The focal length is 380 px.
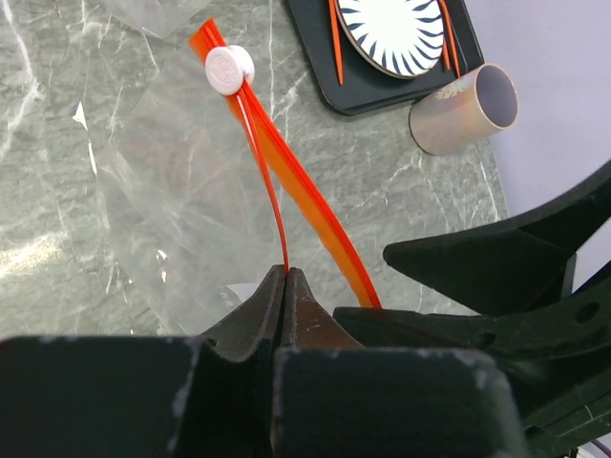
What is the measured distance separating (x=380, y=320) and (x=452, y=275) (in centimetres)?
6.8

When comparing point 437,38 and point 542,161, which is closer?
point 437,38

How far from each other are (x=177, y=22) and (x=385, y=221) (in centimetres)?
34.1

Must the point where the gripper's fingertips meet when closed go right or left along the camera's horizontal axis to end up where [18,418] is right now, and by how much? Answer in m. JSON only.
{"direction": "left", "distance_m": 0.017}

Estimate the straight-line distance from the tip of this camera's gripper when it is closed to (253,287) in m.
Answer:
0.27

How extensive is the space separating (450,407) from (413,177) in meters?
0.54

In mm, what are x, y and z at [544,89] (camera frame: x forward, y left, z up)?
(590, -384, 227)

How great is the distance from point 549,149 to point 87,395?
72.5cm

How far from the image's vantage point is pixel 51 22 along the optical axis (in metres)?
0.34

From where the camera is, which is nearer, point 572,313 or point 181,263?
point 572,313

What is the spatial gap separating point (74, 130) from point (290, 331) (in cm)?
35.4

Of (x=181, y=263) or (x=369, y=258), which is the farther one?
(x=369, y=258)

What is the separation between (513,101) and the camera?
48.3cm

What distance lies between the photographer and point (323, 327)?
86 millimetres

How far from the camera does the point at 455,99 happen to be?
471 mm

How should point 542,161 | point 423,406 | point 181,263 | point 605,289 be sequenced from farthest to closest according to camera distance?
point 542,161, point 181,263, point 605,289, point 423,406

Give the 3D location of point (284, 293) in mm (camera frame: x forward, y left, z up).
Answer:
(115, 6, -19)

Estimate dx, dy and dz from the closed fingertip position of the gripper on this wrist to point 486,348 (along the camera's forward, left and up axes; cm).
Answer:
(-2.9, -6.5, -2.0)

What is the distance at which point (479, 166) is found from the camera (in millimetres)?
614

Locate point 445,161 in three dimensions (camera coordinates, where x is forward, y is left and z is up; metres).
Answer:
(0.575, -0.218, 0.108)

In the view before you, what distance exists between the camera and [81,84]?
35.1 cm

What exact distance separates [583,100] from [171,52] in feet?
1.90

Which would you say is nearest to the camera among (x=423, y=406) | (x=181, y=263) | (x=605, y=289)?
(x=423, y=406)

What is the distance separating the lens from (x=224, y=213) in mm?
402

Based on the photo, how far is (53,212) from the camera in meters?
0.33

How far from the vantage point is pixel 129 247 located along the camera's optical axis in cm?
35.4

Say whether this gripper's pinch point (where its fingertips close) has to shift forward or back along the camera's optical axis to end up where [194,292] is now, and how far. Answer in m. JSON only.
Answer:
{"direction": "forward", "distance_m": 0.228}
